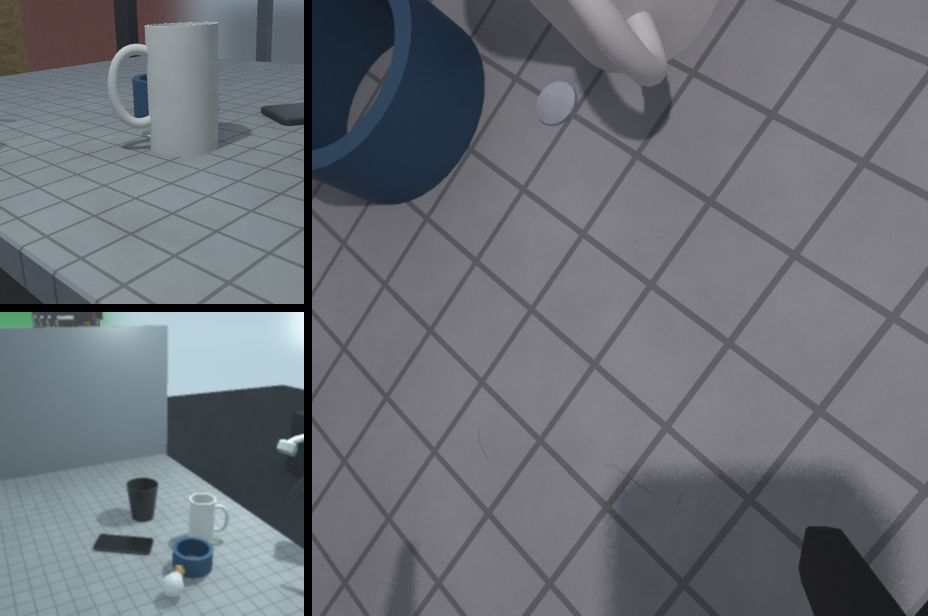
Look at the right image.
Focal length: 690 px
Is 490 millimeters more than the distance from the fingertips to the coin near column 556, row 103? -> yes
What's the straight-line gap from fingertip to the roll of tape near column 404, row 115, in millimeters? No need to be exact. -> 201 millimeters
